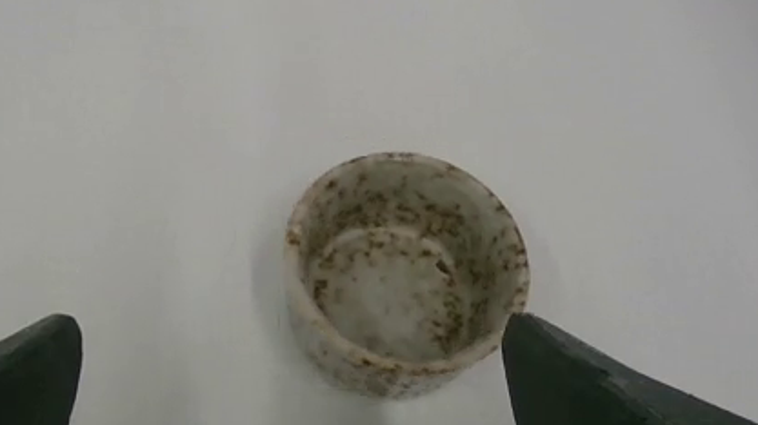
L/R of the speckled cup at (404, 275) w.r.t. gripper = Right
